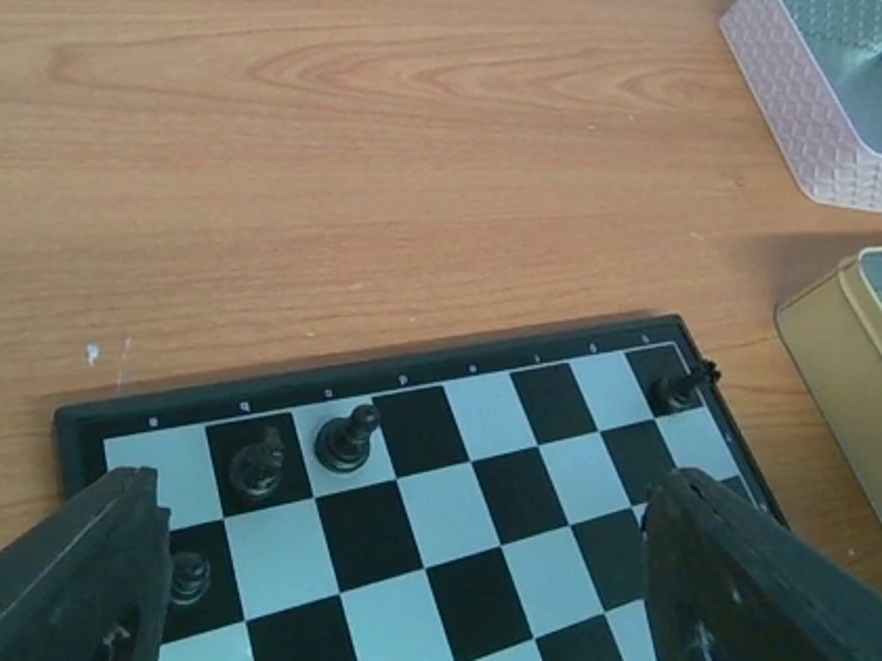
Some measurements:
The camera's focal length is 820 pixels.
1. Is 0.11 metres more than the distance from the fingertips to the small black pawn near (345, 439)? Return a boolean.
False
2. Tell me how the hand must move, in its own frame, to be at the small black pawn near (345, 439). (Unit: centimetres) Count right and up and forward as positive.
-2.1, -11.4, 15.2
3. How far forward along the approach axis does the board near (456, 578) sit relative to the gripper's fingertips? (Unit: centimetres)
13.3
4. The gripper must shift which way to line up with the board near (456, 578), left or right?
right
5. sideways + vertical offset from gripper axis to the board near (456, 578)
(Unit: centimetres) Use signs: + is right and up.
1.8, -15.7
